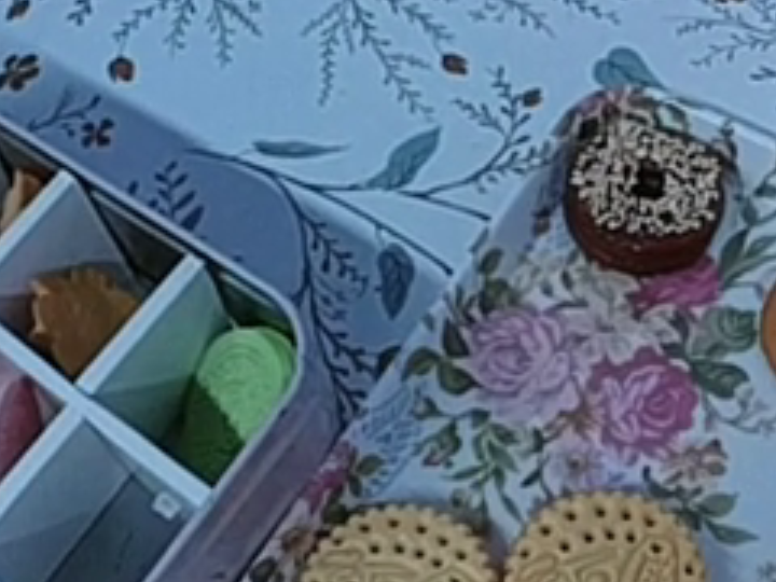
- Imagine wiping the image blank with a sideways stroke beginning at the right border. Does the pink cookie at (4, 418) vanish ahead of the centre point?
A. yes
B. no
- B
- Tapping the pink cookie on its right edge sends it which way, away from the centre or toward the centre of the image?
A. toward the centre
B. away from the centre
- B
